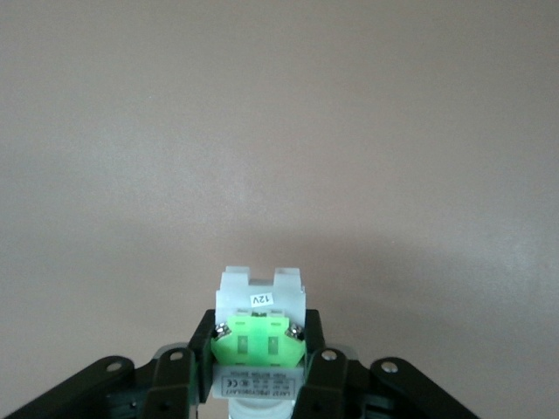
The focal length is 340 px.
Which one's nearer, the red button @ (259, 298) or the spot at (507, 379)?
the red button @ (259, 298)
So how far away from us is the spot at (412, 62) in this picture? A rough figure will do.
290 millimeters
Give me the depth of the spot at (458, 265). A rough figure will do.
285 millimeters
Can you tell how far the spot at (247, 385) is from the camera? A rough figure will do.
133 millimeters
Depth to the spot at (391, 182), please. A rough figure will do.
288 millimeters
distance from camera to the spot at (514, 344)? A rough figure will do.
282 millimeters
